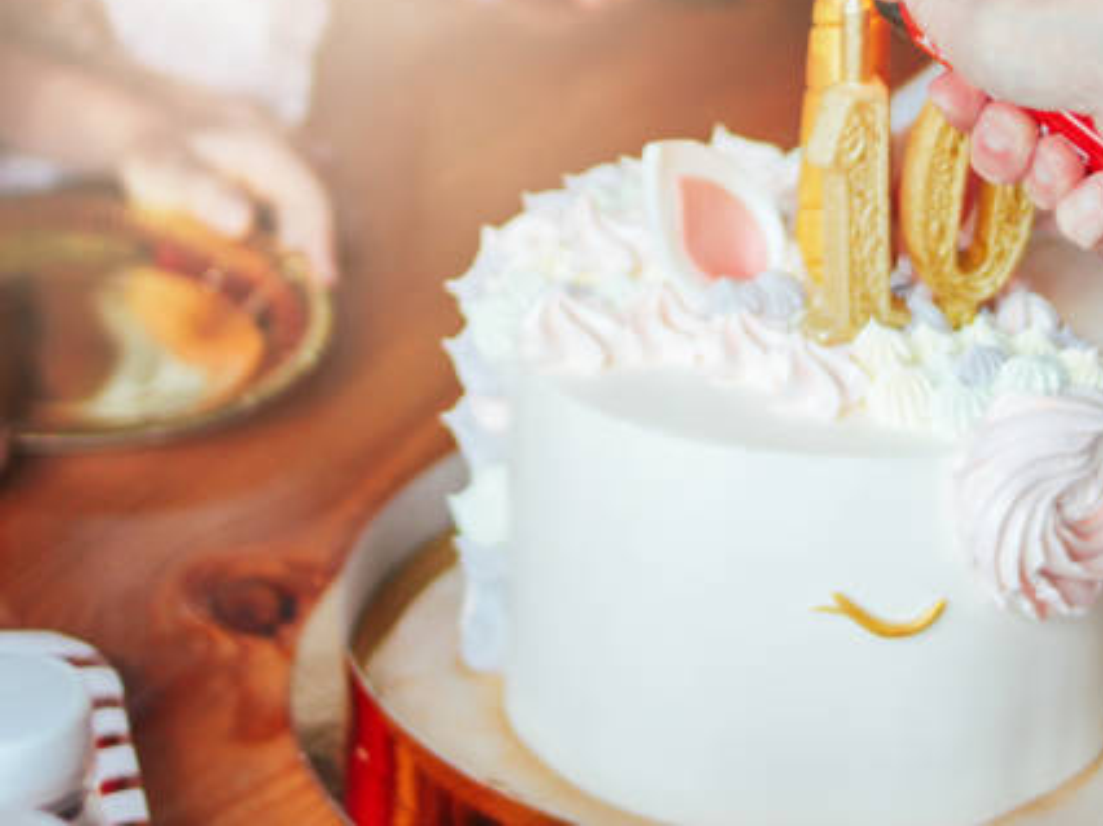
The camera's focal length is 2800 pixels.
Q1. Along the viewing direction, how far away is the pink meringue swirl at (1055, 498)? Measure in centimetres.
A1. 71cm

